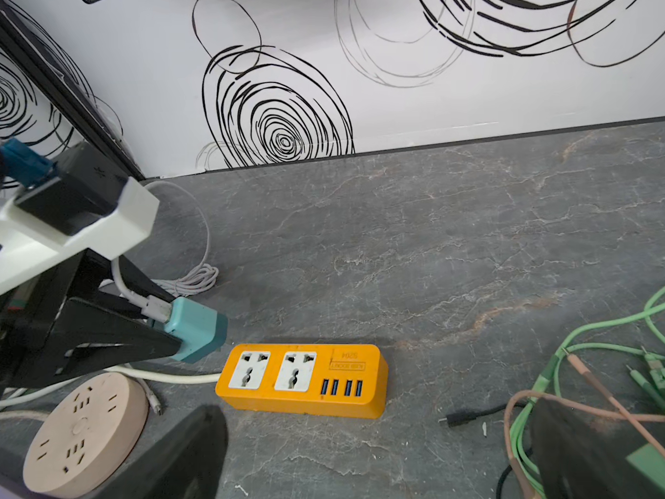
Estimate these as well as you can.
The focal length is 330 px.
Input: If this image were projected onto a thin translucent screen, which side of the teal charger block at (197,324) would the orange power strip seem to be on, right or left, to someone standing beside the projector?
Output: right
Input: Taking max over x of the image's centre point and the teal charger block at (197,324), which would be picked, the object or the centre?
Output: the centre
